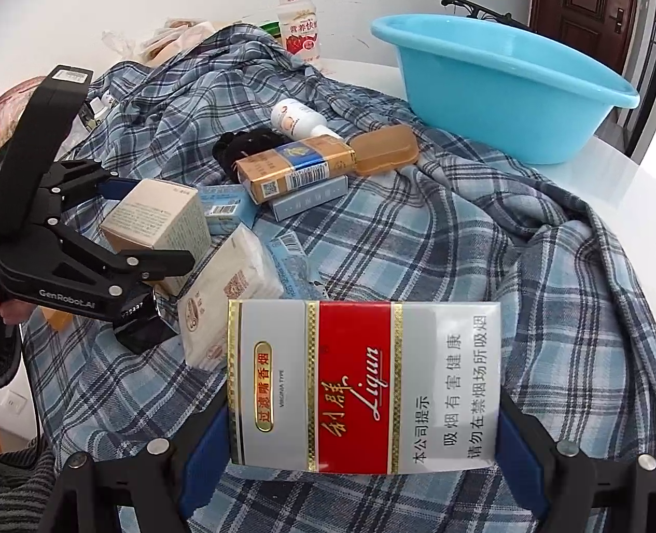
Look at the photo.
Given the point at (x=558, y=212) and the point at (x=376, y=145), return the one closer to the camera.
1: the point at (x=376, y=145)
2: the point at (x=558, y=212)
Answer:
2: the point at (x=558, y=212)
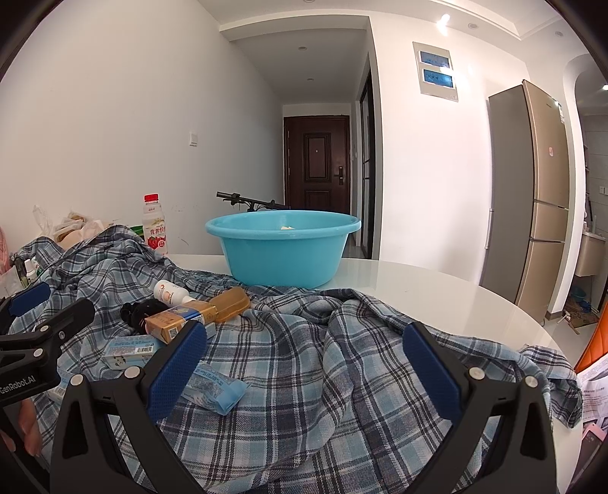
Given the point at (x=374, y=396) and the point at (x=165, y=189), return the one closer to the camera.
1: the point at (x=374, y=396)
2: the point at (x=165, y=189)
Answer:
1: the point at (x=374, y=396)
